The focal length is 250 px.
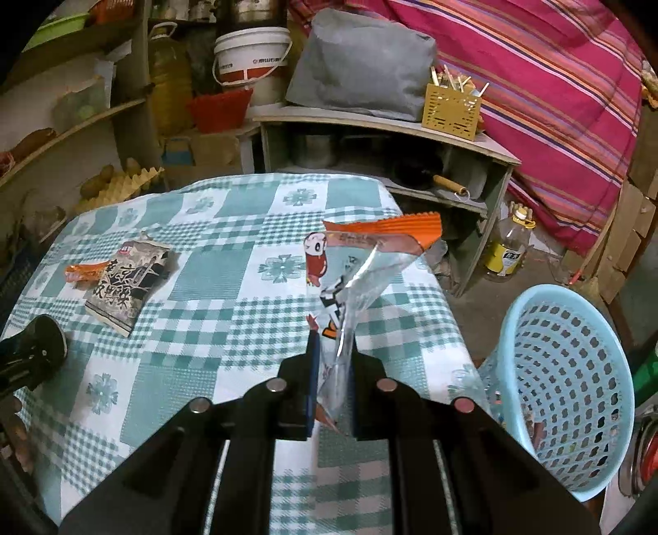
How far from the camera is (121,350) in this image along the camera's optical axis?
0.17m

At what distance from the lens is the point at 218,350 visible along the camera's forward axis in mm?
187

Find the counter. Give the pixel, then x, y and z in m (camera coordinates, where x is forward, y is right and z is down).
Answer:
(230, 264), at (0.264, -0.109, -0.007)

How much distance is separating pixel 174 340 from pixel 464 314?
0.91 meters

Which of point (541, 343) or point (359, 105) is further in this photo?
point (359, 105)

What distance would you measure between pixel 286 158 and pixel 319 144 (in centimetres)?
13.2

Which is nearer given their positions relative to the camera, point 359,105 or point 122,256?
point 122,256

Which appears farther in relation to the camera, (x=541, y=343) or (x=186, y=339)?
(x=541, y=343)

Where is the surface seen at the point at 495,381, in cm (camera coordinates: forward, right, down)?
(15.8, 13.4, 9.0)

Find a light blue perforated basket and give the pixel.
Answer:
(576, 379)

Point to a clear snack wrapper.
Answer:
[358,280]

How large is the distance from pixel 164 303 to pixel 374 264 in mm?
222

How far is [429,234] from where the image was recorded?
0.12m

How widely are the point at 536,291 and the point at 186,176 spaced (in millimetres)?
900

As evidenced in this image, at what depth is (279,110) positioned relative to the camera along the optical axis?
28.02 inches

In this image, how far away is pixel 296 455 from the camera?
0.428ft

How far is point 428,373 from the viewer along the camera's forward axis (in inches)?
6.81

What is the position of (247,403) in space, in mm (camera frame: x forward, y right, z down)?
(65, -24, 39)

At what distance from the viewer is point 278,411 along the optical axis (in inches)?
2.65

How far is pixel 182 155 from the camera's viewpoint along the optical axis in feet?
2.11
